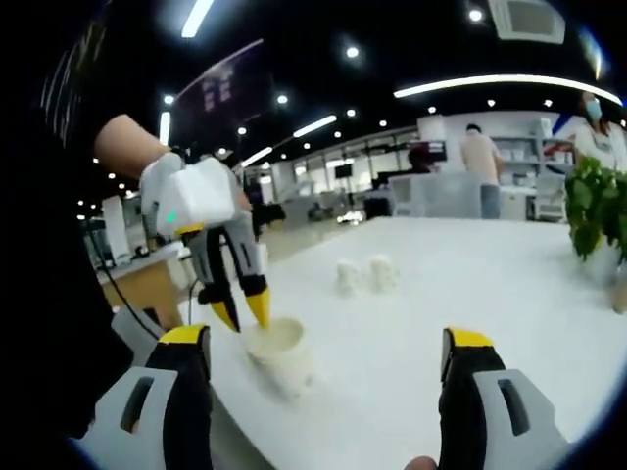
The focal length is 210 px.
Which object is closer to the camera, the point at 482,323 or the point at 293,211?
the point at 482,323

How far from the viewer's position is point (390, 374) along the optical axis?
23.0cm

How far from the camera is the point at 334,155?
576.4 centimetres

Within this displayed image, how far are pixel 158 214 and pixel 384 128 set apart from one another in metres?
6.351

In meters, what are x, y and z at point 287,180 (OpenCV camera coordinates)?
(-1.067, -1.686, 5.849)

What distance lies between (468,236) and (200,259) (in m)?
0.855

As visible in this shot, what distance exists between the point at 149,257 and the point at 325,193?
4972 mm

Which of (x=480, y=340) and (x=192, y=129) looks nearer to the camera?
(x=480, y=340)

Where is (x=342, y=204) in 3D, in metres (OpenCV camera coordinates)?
(0.528, -0.990, 5.949)

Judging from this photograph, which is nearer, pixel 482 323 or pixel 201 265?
pixel 201 265

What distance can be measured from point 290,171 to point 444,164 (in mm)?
4327

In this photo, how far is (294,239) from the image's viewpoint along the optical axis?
15.267ft

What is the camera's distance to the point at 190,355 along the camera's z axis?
0.065 m

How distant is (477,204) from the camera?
87.4 cm

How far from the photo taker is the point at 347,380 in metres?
0.236

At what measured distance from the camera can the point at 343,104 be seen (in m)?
3.846

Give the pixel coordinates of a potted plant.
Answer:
(598, 206)

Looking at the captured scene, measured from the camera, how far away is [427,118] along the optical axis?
13.506 feet
